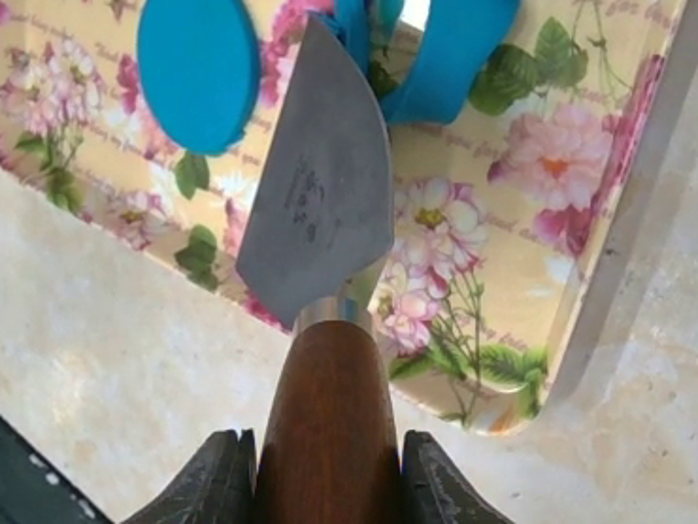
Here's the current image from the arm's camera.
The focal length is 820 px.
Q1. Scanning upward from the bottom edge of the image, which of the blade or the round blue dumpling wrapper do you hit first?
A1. the blade

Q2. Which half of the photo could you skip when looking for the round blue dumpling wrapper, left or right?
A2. right

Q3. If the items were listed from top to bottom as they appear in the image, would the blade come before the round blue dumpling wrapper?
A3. no

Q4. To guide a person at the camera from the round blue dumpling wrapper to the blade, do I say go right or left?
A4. right

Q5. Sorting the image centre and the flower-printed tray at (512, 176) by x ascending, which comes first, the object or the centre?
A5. the centre

